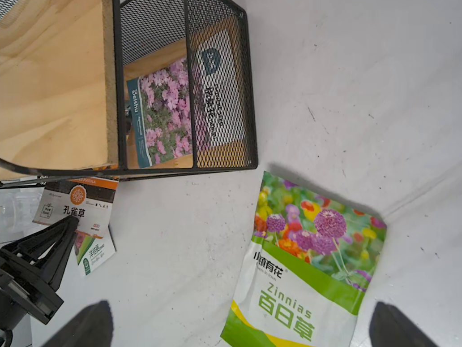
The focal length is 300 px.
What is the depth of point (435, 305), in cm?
22.4
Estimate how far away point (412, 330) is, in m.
0.081
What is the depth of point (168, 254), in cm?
39.6
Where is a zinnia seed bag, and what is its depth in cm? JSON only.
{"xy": [310, 262], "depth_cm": 27.6}
